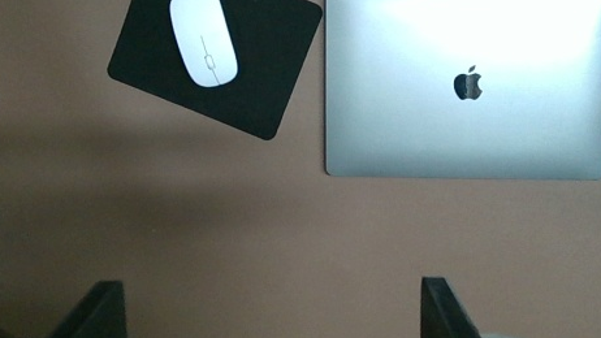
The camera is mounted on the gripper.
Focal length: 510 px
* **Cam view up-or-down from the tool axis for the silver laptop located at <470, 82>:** Up.
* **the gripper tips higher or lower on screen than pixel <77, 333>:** Higher.
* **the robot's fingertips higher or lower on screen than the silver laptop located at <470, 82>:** Lower.
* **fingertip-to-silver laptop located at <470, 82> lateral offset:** Right: 18.5 centimeters.
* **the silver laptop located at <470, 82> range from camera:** 54.2 centimeters.
